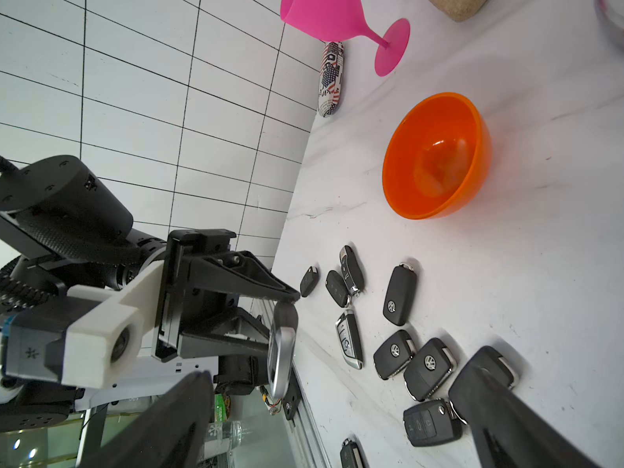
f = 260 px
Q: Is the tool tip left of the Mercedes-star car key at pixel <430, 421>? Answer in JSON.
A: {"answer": true}
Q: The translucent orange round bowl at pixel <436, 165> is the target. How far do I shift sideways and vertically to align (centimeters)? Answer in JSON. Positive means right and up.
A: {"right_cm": 11, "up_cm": 2}
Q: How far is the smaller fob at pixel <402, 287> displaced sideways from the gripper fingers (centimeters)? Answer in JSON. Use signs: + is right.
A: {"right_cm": 8}
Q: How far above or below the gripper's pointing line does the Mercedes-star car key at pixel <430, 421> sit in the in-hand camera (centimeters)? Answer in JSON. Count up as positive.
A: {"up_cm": -18}
